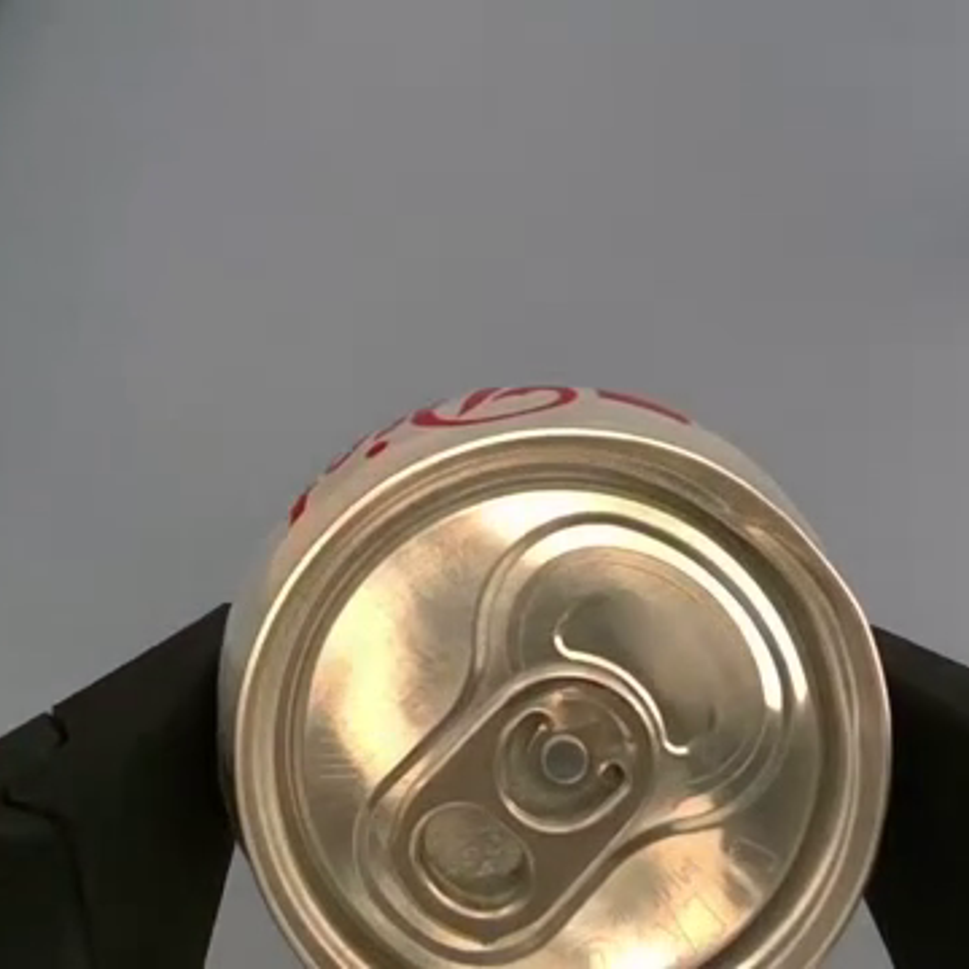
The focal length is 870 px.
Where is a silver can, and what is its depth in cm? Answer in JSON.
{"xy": [555, 703], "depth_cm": 6.9}
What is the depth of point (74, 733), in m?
0.070
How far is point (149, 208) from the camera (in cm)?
26.4
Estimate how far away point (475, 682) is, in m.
0.069
